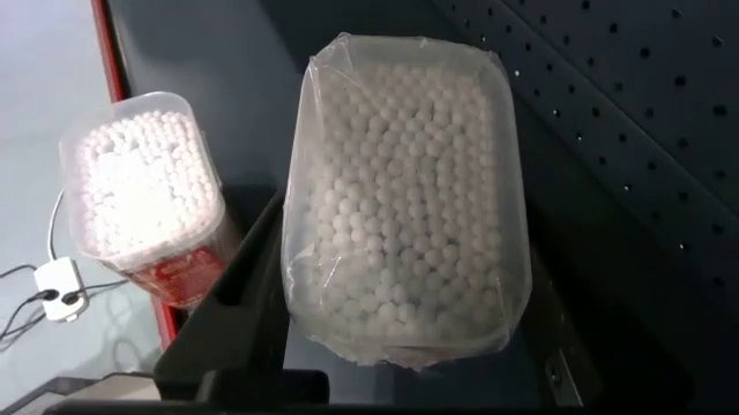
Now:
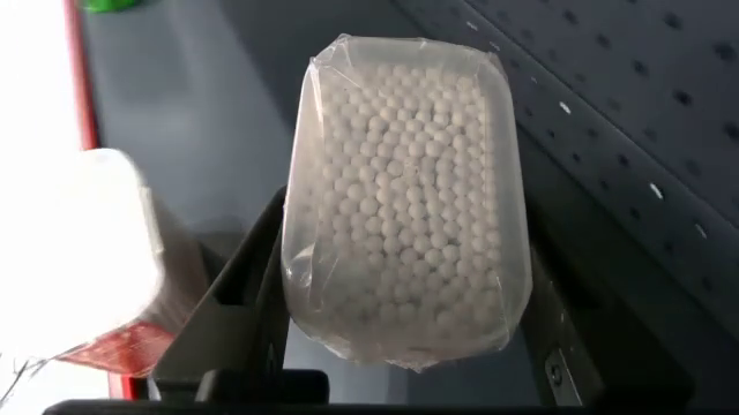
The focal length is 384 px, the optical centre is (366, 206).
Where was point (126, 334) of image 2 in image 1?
[189, 257]
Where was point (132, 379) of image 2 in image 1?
[174, 311]
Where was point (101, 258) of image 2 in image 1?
[167, 189]
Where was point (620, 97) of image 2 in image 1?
[625, 79]
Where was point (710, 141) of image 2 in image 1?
[701, 119]
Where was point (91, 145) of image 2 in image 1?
[120, 99]
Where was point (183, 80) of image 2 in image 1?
[207, 43]
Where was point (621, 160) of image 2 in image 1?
[621, 137]
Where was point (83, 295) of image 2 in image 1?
[155, 219]
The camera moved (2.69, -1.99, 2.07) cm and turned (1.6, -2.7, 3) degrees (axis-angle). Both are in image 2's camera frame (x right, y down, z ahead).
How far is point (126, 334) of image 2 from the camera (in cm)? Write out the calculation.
In image 1: (189, 257)
Lens distortion: small
With the camera's turn undone = (189, 257) rotated by (-1.6, 2.7, -3) degrees = (213, 275)
Shift in x = 213 - 126 = 87 px
Pixels from centre = 213 - 366 = -153 px
Depth = (focal length × move right - pixels from centre × move ahead) / shift = (384 × 2.69 - (-153) × 2.07) / 87 = (1032.96 - (-316.71)) / 87 = 1349.67 / 87 = 15.5 cm
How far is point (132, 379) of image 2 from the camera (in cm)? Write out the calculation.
In image 1: (174, 311)
Lens distortion: small
With the camera's turn undone = (174, 311) rotated by (-1.6, 2.7, -3) degrees = (201, 330)
Shift in x = 201 - 132 = 69 px
Pixels from centre = 201 - 366 = -165 px
Depth = (focal length × move right - pixels from centre × move ahead) / shift = (384 × 2.69 - (-165) × 2.07) / 69 = (1032.96 - (-341.55)) / 69 = 1374.51 / 69 = 19.9 cm
